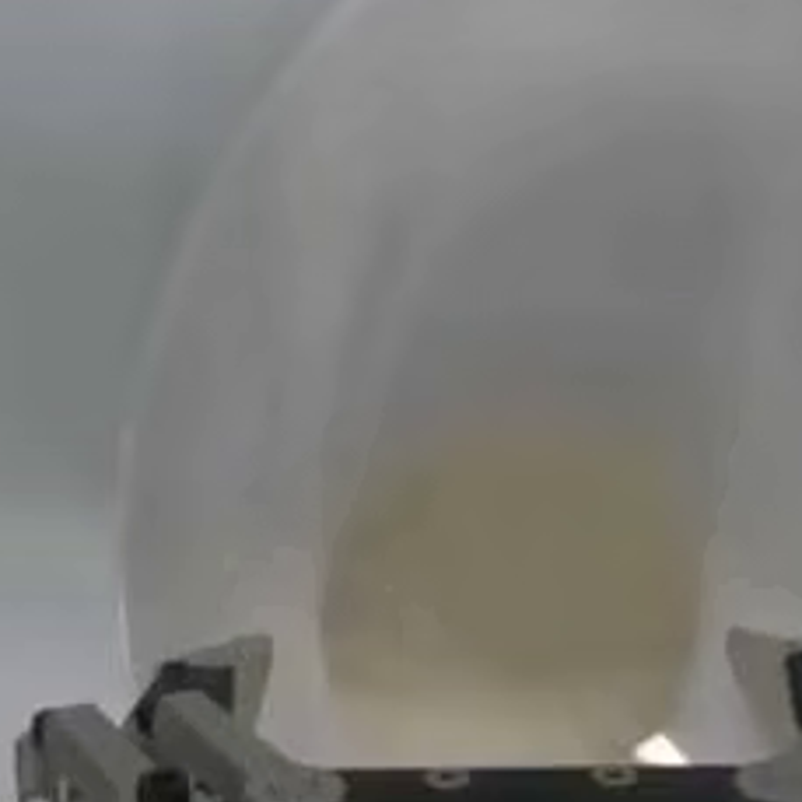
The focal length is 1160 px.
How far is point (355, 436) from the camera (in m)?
0.246
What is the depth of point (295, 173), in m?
0.234
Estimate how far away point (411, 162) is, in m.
0.237
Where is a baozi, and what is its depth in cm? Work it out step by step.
Pixel: (513, 551)
Endpoints: (327, 590), (702, 590)
Apparent size = 702 - 327 = 375 px
True size: about 8.1 cm
Distance = focal length * true size / apparent size = 1160 * 8.1 / 375 = 25.1 cm
